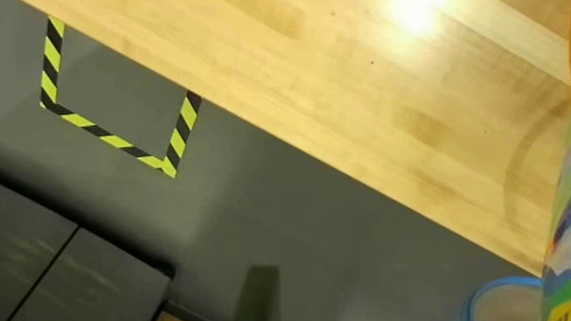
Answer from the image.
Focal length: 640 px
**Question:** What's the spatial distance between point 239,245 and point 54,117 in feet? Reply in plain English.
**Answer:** Just about 2.4 feet.

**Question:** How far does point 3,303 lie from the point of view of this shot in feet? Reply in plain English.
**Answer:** The depth is 7.2 feet.

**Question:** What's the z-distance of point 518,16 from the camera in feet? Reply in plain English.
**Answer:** It's 1.4 feet away.

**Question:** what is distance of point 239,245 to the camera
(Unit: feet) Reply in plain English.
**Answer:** Depth: 7.6 feet.

